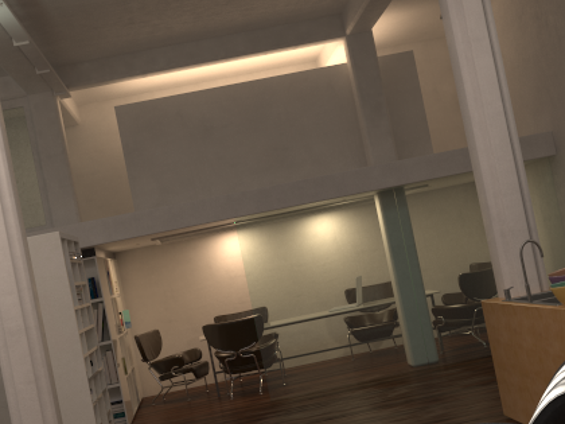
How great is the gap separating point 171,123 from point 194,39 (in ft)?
4.50

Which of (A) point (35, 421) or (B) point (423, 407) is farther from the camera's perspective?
(B) point (423, 407)

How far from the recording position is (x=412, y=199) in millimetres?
17179

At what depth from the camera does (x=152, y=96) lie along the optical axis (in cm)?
2145

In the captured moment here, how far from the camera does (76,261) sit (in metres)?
13.9

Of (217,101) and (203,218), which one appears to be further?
(217,101)

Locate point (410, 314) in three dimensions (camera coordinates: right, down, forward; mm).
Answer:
(1841, 1467, 17105)

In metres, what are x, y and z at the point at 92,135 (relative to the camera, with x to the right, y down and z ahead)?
(-3.41, -1.37, 21.33)

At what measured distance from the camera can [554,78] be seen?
1644 cm

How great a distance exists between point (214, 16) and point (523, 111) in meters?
5.11

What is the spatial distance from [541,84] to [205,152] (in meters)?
5.05

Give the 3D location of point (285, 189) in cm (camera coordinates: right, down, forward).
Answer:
(5, -32, 1665)

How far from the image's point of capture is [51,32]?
15162 mm

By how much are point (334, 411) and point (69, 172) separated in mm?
5561

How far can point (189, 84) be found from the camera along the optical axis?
70.2 feet

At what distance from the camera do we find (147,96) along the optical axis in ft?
70.3

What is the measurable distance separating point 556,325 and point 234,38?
30.9 feet

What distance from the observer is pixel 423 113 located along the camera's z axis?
18.3 m

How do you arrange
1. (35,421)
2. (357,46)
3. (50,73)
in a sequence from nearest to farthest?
(35,421) → (50,73) → (357,46)

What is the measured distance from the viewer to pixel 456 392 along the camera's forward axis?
1408 cm

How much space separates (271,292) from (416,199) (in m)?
2.48

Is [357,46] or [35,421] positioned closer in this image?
[35,421]

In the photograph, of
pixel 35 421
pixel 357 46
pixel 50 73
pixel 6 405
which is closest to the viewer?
pixel 35 421
